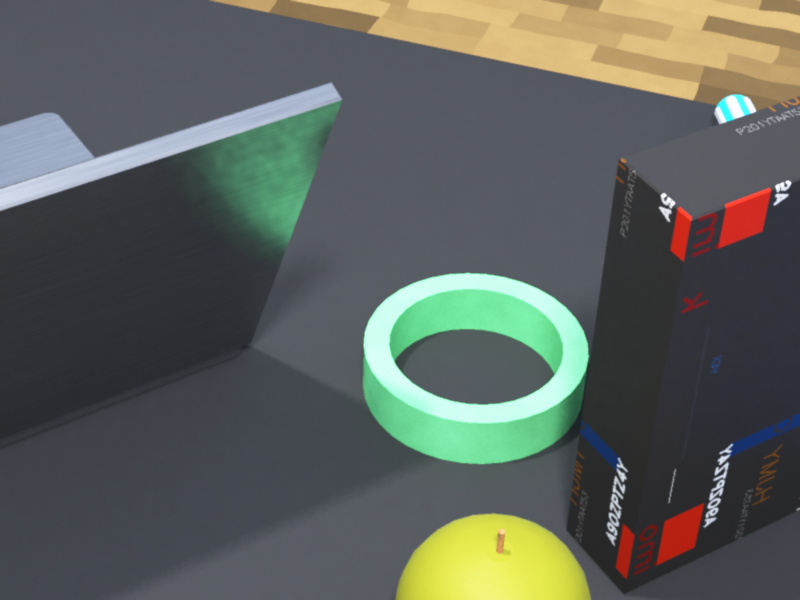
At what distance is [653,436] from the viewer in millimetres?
622

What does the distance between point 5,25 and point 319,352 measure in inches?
13.02

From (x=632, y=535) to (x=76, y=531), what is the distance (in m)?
0.221

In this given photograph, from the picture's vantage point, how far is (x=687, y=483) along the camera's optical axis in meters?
0.654

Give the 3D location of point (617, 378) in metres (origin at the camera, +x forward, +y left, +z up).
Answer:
(0.629, -0.079, -0.029)

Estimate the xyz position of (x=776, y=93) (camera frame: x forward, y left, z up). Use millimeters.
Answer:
(2369, -516, 283)

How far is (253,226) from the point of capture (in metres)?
0.669

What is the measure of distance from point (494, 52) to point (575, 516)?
1.788 meters

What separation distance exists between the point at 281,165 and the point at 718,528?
227 millimetres

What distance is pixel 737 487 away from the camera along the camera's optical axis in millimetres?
676

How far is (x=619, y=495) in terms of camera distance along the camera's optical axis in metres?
0.655

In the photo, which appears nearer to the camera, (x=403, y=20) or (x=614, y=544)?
(x=614, y=544)

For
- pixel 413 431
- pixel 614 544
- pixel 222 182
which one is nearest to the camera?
pixel 222 182

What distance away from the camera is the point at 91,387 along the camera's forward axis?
0.724 m

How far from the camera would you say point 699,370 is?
613 millimetres

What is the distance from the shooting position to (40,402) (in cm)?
71.0

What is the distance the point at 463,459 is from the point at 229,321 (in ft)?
0.380

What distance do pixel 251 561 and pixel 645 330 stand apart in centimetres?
19.0

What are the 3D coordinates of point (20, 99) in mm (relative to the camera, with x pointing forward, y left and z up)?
(928, 204, 108)

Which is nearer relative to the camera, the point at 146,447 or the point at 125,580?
the point at 125,580

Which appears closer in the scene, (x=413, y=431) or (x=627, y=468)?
(x=627, y=468)

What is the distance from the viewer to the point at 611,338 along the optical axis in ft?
2.048

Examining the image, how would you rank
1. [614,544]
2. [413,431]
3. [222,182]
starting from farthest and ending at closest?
1. [413,431]
2. [614,544]
3. [222,182]
